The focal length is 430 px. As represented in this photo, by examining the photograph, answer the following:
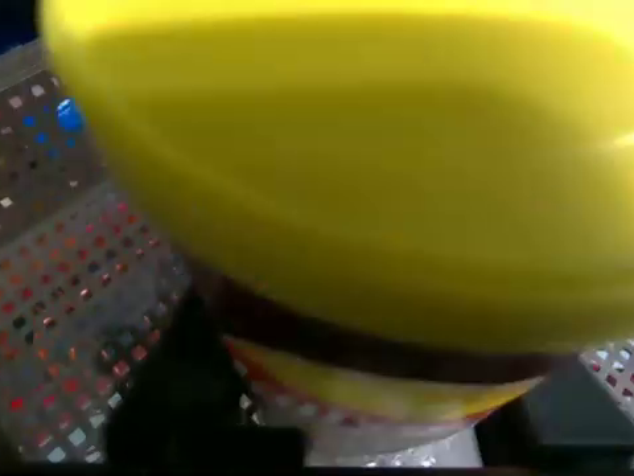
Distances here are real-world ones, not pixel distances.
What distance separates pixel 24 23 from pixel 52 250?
0.380 m

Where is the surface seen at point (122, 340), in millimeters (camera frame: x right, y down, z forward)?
(-103, 54, 227)

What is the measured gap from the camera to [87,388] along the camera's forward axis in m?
0.216

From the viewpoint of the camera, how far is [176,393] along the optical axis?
0.244 feet

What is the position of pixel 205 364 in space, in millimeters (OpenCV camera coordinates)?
(-21, 24, 81)

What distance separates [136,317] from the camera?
0.232 m

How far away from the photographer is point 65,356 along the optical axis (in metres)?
0.219

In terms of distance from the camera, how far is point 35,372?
214 millimetres

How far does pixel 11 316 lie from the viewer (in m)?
0.221

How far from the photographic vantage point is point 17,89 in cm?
20.0

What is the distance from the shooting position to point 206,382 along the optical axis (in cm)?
7.7

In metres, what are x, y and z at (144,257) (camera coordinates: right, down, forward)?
(-0.098, 0.011, 0.244)

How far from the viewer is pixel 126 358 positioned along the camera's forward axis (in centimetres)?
22.4
